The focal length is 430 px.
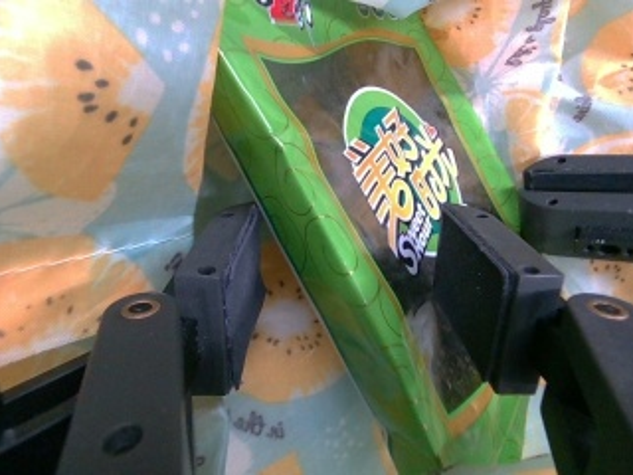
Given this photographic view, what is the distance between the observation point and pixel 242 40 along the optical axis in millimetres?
89

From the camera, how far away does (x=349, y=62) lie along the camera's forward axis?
0.11m

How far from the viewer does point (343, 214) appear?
0.09m

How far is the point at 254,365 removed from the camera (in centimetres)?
12.0

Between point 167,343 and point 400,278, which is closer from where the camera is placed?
point 167,343

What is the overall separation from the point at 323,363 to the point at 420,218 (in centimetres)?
5.3

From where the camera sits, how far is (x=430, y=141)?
12.6cm

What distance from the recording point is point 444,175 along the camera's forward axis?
121mm

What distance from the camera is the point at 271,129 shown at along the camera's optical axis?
8.4 cm

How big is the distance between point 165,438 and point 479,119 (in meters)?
0.15

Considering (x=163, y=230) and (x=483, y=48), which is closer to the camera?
(x=163, y=230)

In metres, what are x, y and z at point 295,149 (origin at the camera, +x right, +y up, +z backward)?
(-0.004, 0.018, -0.086)

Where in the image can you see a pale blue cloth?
(30, 147)

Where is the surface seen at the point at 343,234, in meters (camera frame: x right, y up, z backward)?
(0.005, 0.001, -0.086)

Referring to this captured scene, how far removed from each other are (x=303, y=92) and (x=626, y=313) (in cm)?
7.3

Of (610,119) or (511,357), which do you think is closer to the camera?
(511,357)

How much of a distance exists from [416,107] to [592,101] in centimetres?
7.5

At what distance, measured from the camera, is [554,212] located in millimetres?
127
